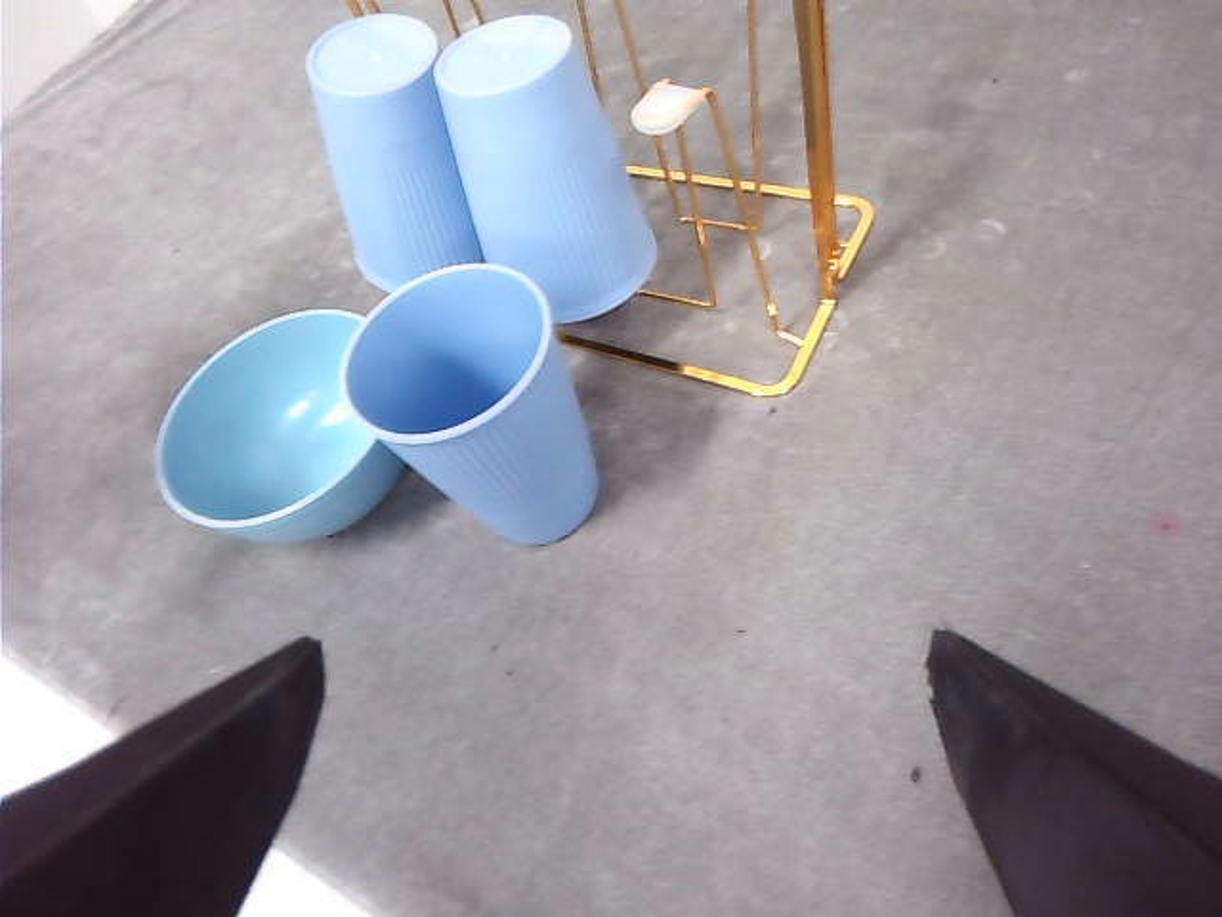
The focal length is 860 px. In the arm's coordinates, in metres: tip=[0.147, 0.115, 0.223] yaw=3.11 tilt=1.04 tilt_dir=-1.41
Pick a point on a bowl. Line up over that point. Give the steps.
Bowl: pixel (264, 453)
Going straight down, the gripper lands at: (820, 912)
Offset right in the image ≈ -0.244 m
Offset up in the image ≈ 0.211 m
Image right, in the arm's axes = (cos(yaw), sin(yaw)) = (cos(3.11), sin(3.11)) = (-1.000, 0.032)
Image up, in the arm's axes = (-sin(yaw), cos(yaw)) = (-0.032, -1.000)
Move = offset right × image right + offset up × image up = -0.244 × (-1.000, 0.032) + 0.211 × (-0.032, -1.000) = (0.237, -0.219) m
New position = tip + move = (0.147, 0.115) + (0.237, -0.219) = (0.384, -0.104) m
Distance to move = √(0.237² + (-0.219)²) = 0.323 m
Lined up before moving (within 0.02 m)? 0.323 ≥ 0.02, so no
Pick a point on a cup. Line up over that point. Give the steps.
Cup: pixel (554, 205)
Going straight down, the gripper lands at: (820, 912)
Offset right in the image ≈ -0.061 m
Offset up in the image ≈ 0.246 m
Image right, in the arm's axes = (cos(yaw), sin(yaw)) = (cos(3.11), sin(3.11)) = (-1.000, 0.032)
Image up, in the arm's axes = (-sin(yaw), cos(yaw)) = (-0.032, -1.000)
Move = offset right × image right + offset up × image up = -0.061 × (-1.000, 0.032) + 0.246 × (-0.032, -1.000) = (0.053, -0.248) m
New position = tip + move = (0.147, 0.115) + (0.053, -0.248) = (0.200, -0.133) m
Distance to move = √(0.053² + (-0.248)²) = 0.254 m
Lined up before moving (within 0.02 m)? 0.254 ≥ 0.02, so no
